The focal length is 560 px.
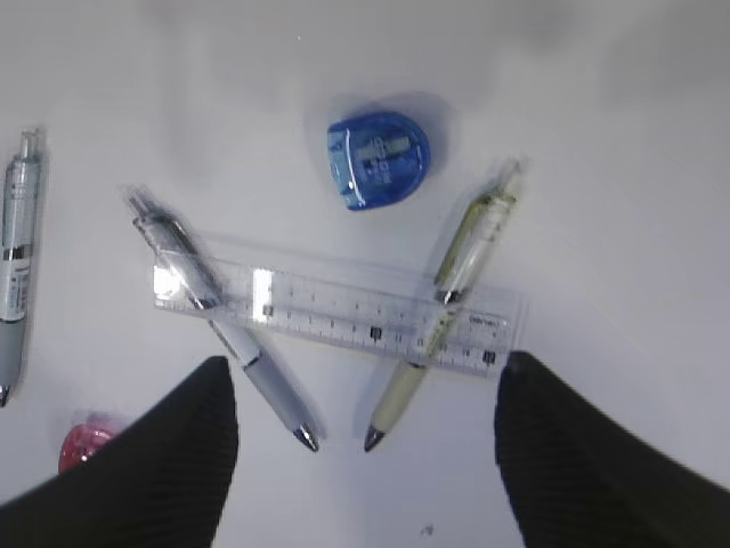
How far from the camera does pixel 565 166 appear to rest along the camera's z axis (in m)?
0.227

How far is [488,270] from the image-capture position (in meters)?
0.245

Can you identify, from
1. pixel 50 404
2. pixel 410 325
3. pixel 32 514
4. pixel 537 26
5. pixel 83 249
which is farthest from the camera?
pixel 50 404

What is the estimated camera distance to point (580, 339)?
24.6cm

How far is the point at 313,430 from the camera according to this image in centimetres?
28.2

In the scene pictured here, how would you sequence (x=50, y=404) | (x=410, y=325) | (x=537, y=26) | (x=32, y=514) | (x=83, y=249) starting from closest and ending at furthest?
1. (x=32, y=514)
2. (x=537, y=26)
3. (x=410, y=325)
4. (x=83, y=249)
5. (x=50, y=404)

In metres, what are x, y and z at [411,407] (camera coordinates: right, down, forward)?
(0.021, 0.075, 0.271)

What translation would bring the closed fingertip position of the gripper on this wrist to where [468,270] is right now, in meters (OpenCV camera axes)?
(0.044, -0.018, 0.117)

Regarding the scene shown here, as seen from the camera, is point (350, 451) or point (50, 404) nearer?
point (350, 451)

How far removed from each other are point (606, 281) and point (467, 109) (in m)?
0.093

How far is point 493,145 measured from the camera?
0.754 feet

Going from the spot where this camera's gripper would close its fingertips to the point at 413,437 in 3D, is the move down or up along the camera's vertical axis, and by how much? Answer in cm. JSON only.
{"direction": "down", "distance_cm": 6.5}

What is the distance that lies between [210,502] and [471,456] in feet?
0.637

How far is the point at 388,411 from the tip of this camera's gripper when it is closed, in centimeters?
15.1

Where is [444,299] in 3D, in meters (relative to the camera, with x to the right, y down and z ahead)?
(0.033, 0.021, 0.242)

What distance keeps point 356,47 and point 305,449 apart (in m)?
0.196

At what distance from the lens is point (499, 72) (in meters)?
0.221

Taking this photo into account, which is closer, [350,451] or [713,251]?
[713,251]

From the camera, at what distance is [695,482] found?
7.2 cm

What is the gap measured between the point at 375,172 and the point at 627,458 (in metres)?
0.160

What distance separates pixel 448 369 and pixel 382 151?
0.101m

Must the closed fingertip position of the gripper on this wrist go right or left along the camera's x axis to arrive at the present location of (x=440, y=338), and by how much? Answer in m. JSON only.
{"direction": "right", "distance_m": 0.034}

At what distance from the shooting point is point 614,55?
0.213 metres

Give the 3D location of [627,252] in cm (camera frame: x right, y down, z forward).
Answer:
(10.7, 0.0, 23.2)

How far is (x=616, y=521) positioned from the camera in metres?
0.068

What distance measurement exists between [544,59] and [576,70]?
0.013m
